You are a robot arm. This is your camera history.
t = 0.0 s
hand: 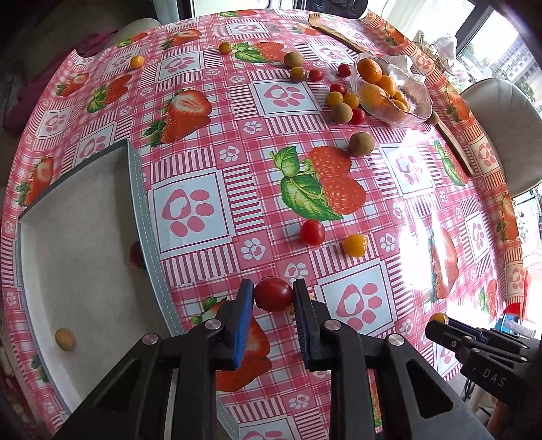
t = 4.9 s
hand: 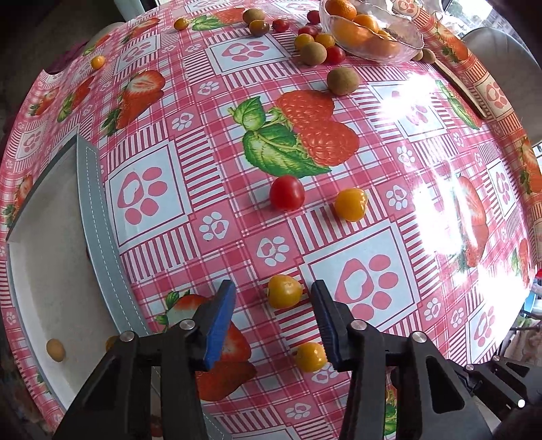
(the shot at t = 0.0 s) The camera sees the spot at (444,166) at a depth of twenty-three centimetres.
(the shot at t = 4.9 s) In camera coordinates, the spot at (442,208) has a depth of thirteen centimetres.
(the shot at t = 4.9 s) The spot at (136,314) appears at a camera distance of eleven centimetres.
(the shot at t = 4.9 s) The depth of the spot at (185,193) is fourteen centimetres.
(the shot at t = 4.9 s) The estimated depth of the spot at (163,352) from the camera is six centimetres.
